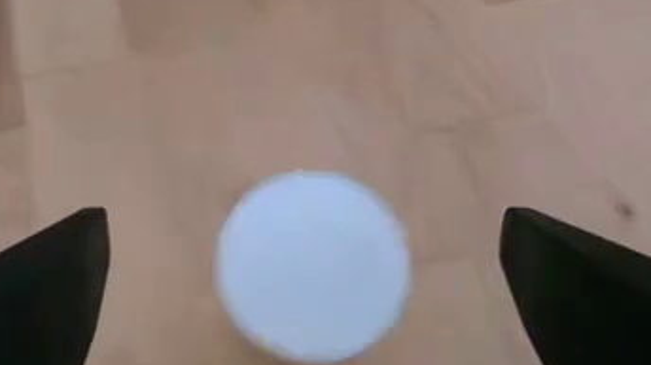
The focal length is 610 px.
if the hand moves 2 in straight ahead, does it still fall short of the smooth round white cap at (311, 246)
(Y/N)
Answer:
N
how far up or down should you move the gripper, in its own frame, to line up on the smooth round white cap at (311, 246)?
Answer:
0.8 in down
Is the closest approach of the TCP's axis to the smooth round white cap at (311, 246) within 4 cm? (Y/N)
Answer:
Y
